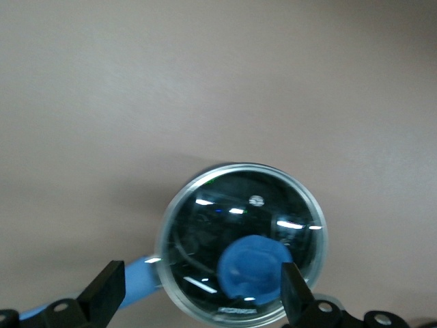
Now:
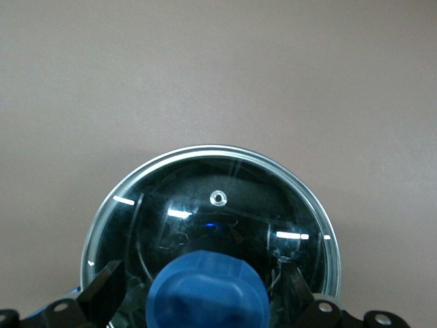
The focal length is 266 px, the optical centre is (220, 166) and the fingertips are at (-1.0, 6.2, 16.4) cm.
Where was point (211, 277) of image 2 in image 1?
[258, 251]
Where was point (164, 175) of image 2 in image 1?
[219, 180]
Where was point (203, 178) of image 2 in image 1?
[244, 183]
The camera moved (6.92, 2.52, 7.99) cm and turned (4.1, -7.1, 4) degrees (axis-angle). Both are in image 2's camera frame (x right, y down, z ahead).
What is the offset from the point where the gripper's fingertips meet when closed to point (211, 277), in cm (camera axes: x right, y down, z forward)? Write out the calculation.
Same point in image 1: (258, 251)
Lens distortion: small
Without the rotation = (258, 251) rotated by (-4.1, 7.1, -4) degrees = (301, 271)
Shift in x = 301 - 211 = 90 px
Pixels from centre = 301 - 220 = 81 px
Depth = (focal length * move right - pixels from centre * move ahead) / shift = (266 * 6.92 - 81 * 7.99) / 90 = (1840.72 - 647.19) / 90 = 1193.53 / 90 = 13.3 cm
Right of the camera = (x - centre x) * depth / focal length = (211 - 220) * 13.3 / 266 = -0.5 cm
Down from the camera = (y - centre y) * depth / focal length = (277 - 166) * 13.3 / 266 = 5.6 cm
Offset = (right, down, depth) - fingertips = (-0.5, 5.6, 13.3) - (-1.0, 6.2, 16.4) = (0.5, -0.6, -3.1) cm
Between the fingers? maybe
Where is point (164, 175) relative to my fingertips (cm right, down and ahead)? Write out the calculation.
Same point in image 1: (219, 180)
Lens distortion: small
Without the rotation = (219, 180) rotated by (-4.1, 7.1, -4) degrees = (254, 198)
Shift in x = 254 - 164 = 90 px
Pixels from centre = 254 - 220 = 34 px
Depth = (focal length * move right - pixels from centre * move ahead) / shift = (266 * 6.92 - 34 * 7.99) / 90 = (1840.72 - 271.66) / 90 = 1569.06 / 90 = 17.4 cm
Right of the camera = (x - centre x) * depth / focal length = (164 - 220) * 17.4 / 266 = -3.7 cm
Down from the camera = (y - centre y) * depth / focal length = (175 - 166) * 17.4 / 266 = 0.6 cm
Offset = (right, down, depth) - fingertips = (-3.7, 0.6, 17.4) - (-1.0, 6.2, 16.4) = (-2.7, -5.6, 1.0) cm
Between the fingers? no
